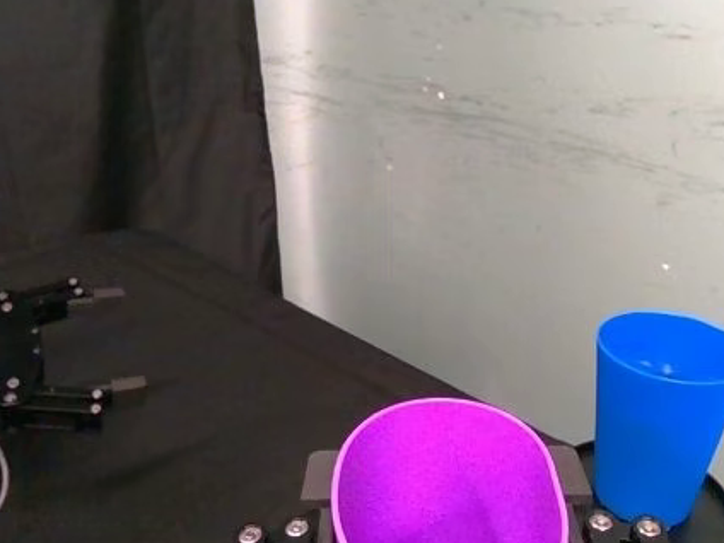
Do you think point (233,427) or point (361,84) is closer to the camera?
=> point (233,427)
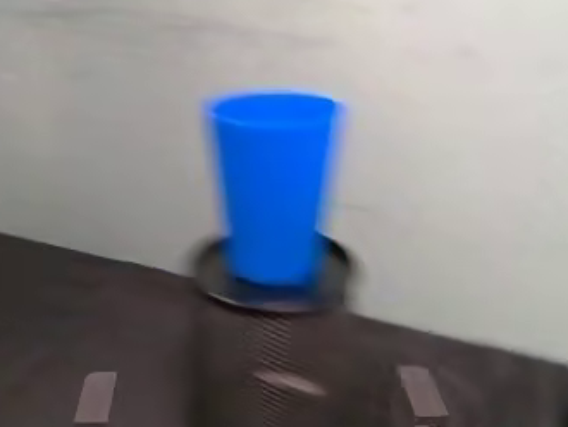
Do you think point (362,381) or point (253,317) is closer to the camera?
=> point (253,317)
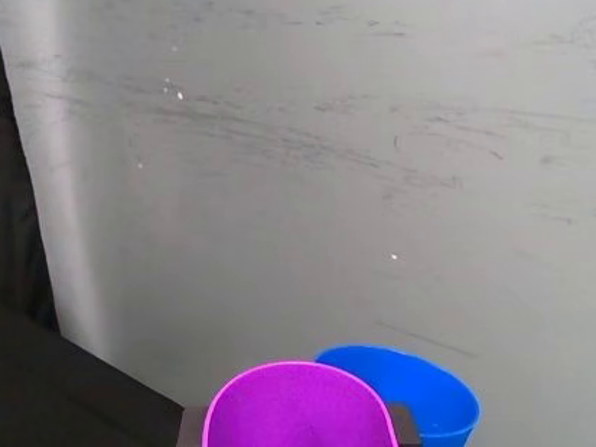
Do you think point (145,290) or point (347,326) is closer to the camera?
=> point (347,326)
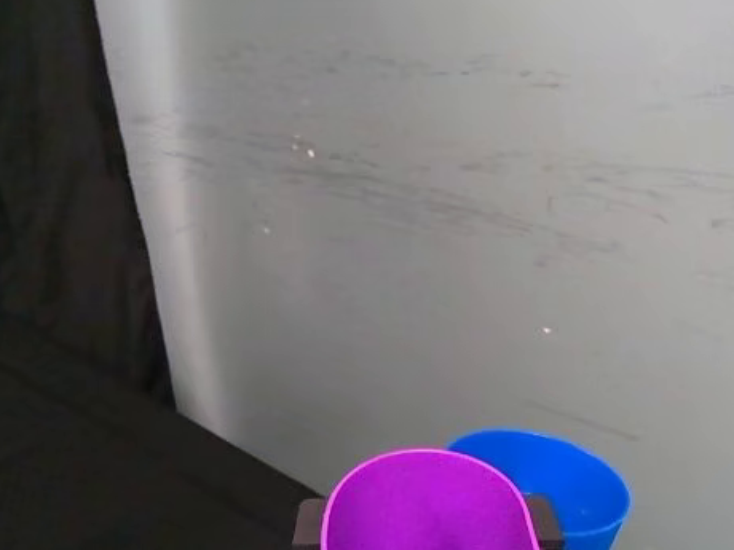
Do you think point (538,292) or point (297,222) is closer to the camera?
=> point (538,292)
